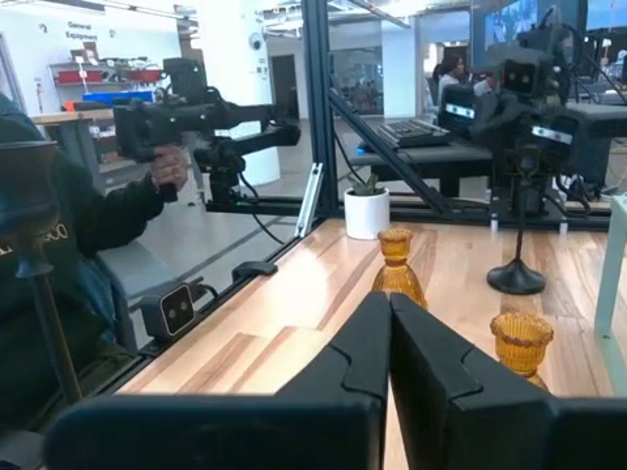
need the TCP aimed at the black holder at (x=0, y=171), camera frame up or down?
up

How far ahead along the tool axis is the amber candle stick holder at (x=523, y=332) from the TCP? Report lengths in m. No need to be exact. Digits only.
0.14

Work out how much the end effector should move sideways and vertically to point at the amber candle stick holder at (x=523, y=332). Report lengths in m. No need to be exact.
right 0.10 and down 0.10

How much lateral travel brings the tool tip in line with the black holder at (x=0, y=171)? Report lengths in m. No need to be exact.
left 0.12

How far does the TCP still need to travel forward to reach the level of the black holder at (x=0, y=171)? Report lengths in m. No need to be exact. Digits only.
0.04

